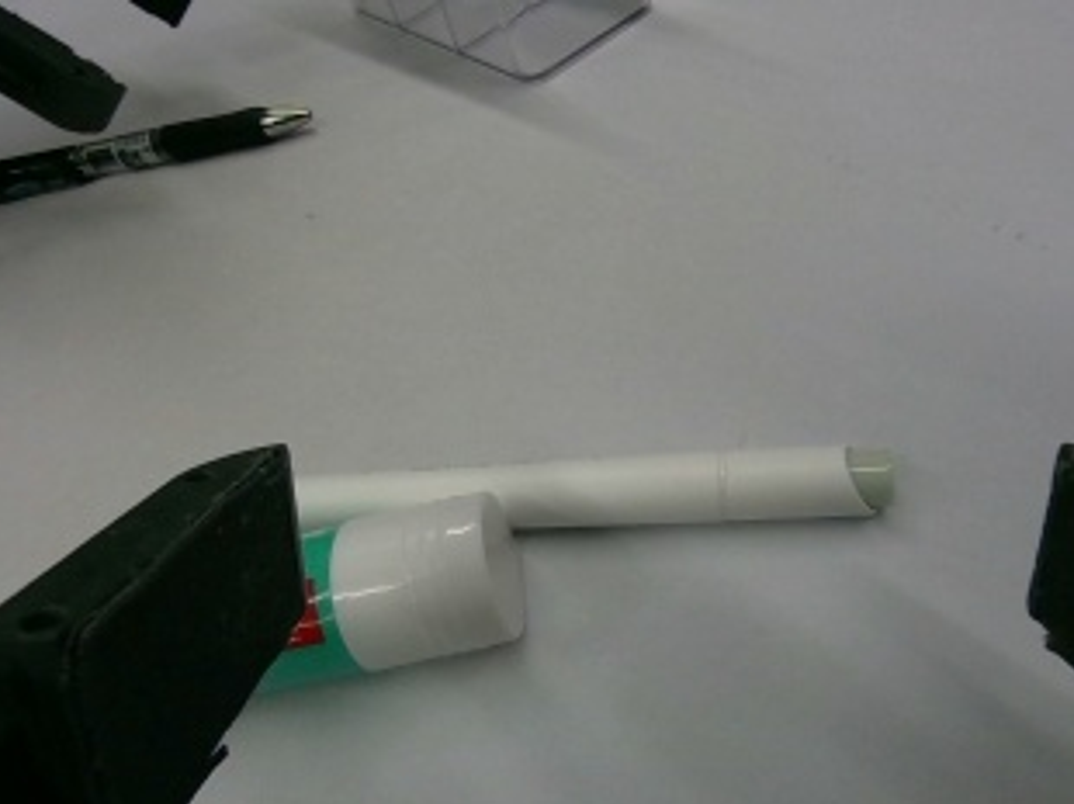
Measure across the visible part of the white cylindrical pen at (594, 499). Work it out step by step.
Physical size ≈ 1.2 cm
Opposite edges: (593, 463), (596, 526)
Size in pixels = √((596 - 593)² + (526 - 463)²) = 63 px
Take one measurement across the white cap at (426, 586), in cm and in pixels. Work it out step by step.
Physical size ≈ 2.4 cm
Opposite edges: (410, 510), (441, 652)
Size in pixels = √((441 - 410)² + (652 - 510)²) = 145 px
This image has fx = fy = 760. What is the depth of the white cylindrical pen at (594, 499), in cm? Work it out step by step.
Distance = focal length · physical size / size in pixels = 760 · 1.2 / 63 = 14.5 cm
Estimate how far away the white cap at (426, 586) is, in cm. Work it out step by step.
Distance = focal length · physical size / size in pixels = 760 · 2.4 / 145 = 12.6 cm
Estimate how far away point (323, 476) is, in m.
0.16
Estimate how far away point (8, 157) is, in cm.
30.0
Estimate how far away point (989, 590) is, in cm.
12.2
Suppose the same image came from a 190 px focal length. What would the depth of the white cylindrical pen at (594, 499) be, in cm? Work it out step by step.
Distance = focal length · physical size / size in pixels = 190 · 1.2 / 63 = 3.6 cm
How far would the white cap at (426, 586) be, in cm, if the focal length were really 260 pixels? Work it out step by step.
Distance = focal length · physical size / size in pixels = 260 · 2.4 / 145 = 4.3 cm
